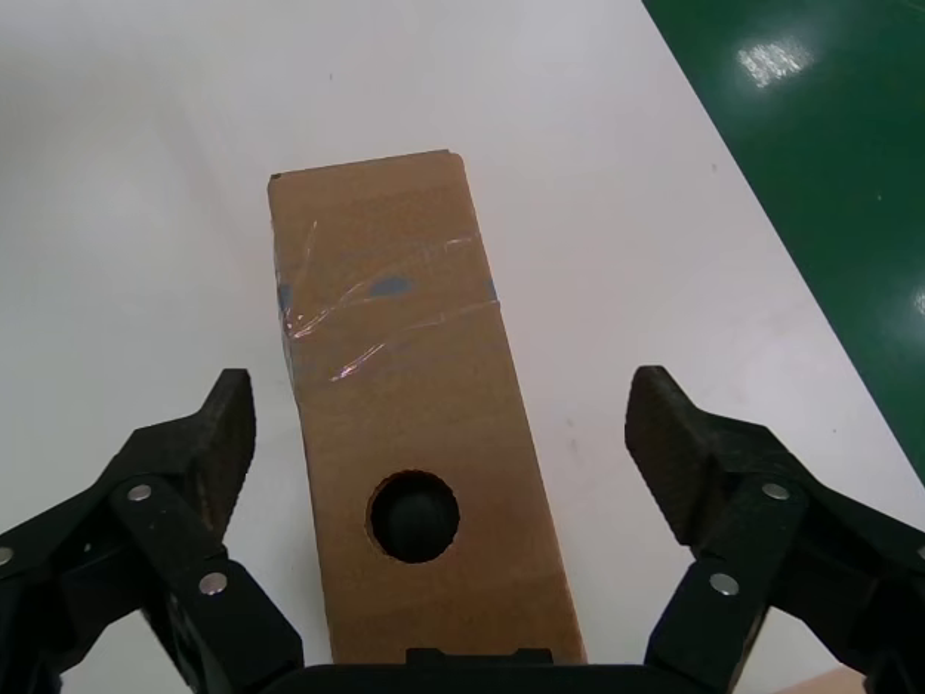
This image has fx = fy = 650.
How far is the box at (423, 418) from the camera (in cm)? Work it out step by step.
Actual size: about 5.1 cm
Edges: (303, 437), (521, 403)
Apparent size = sqrt((521 - 303)^2 + (437 - 403)^2) = 221 px
Distance from the camera = focal length * actual size / apparent size = 650 * 5.1 / 221 = 15.0 cm
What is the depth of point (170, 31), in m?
0.488
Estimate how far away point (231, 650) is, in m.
0.074
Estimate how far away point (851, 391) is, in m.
0.409
